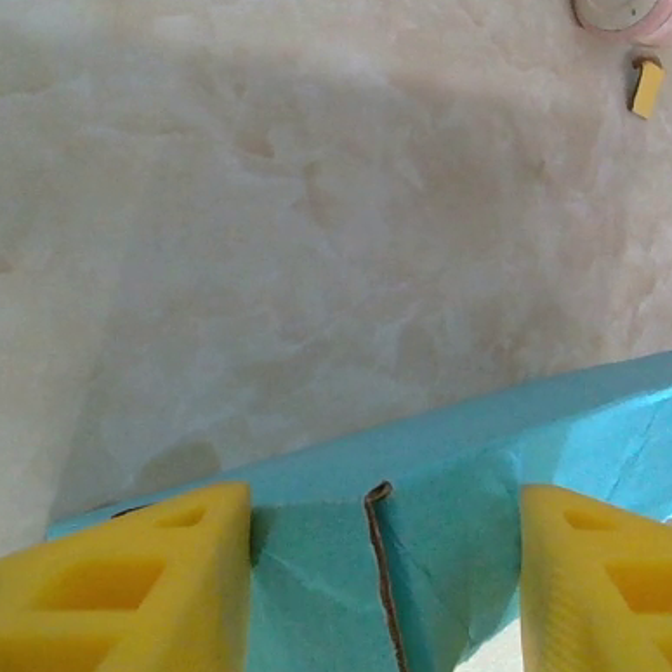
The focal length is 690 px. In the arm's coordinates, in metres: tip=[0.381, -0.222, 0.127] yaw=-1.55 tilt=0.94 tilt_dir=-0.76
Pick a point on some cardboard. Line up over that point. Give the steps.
Cardboard: pixel (379, 582)
Where the gripper would land: (383, 520)
Gap right in the picture ≈ -0.012 m
Gap up in the picture ≈ -0.004 m
Picture right, in the arm's axes = (cos(yaw), sin(yaw)) = (cos(-1.55), sin(-1.55)) = (0.021, -1.000)
Picture up, in the arm's axes = (-sin(yaw), cos(yaw)) = (1.000, 0.021)
Move = gap right × picture right + gap up × picture up = -0.012 × (0.021, -1.000) + (-0.004) × (1.000, 0.021) = (-0.004, 0.012) m
Goal = tip + move = (0.381, -0.222) + (-0.004, 0.012) = (0.377, -0.210) m
Distance to move = √((-0.004)² + 0.012²) = 0.013 m
Lined up to begin with (within 0.02 m)? 0.013 < 0.02, so yes
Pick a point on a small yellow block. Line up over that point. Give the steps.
Small yellow block: pixel (650, 82)
Where the gripper would land: (383, 520)
Gap right in the picture ≈ 0.295 m
Gap up in the picture ≈ 0.186 m
Picture right, in the arm's axes = (cos(yaw), sin(yaw)) = (cos(-1.55), sin(-1.55)) = (0.021, -1.000)
Picture up, in the arm's axes = (-sin(yaw), cos(yaw)) = (1.000, 0.021)
Move = gap right × picture right + gap up × picture up = 0.295 × (0.021, -1.000) + 0.186 × (1.000, 0.021) = (0.192, -0.291) m
Goal = tip + move = (0.381, -0.222) + (0.192, -0.291) = (0.573, -0.513) m
Distance to move = √(0.192² + (-0.291)²) = 0.349 m
Lined up to begin with (within 0.02 m)? 0.349 ≥ 0.02, so no
